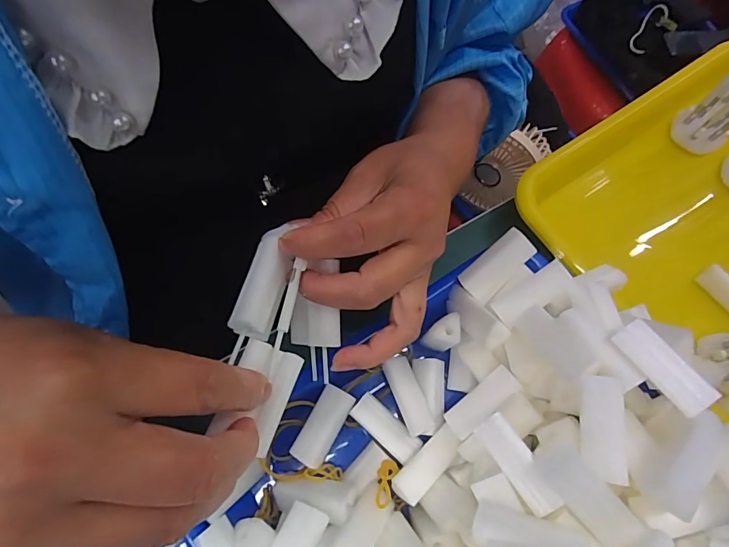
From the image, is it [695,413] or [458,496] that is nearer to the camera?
[695,413]

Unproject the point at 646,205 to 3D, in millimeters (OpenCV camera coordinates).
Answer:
(253, -61, 384)

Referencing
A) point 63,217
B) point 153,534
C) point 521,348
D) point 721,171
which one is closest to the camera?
point 153,534

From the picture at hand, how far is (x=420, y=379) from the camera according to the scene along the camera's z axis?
264 millimetres

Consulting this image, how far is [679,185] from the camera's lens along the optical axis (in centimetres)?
35.5

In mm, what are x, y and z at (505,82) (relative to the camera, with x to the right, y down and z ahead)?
(107, -145, 325)

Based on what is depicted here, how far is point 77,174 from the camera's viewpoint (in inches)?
7.71

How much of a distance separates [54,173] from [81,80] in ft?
0.139

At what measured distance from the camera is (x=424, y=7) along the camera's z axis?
0.751 feet

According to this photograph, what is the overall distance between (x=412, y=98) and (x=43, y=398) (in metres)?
0.249

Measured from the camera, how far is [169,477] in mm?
128

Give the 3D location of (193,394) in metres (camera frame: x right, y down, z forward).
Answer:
(-0.057, 0.040, 0.141)

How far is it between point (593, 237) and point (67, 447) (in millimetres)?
454

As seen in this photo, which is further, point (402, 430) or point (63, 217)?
point (402, 430)

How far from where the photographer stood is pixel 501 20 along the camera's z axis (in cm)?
30.4

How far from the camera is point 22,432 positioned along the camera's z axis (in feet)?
0.370

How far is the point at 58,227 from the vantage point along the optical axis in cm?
21.2

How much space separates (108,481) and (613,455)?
191 millimetres

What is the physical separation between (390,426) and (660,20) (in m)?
0.910

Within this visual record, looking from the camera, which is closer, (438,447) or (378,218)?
(378,218)

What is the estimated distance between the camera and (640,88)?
2.417ft

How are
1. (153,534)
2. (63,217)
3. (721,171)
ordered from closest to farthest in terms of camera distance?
(153,534)
(63,217)
(721,171)

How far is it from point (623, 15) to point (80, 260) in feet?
3.200
